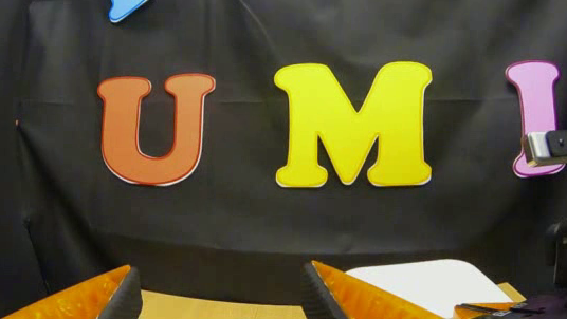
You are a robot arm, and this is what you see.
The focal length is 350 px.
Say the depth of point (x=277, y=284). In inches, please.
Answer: The camera is 27.7 inches from point (x=277, y=284).
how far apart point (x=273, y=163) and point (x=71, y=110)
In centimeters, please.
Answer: Close to 51.0 centimeters.
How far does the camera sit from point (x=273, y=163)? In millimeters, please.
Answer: Roughly 673 millimeters.
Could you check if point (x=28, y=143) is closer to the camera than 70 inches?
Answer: Yes
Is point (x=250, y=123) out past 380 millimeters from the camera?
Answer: Yes
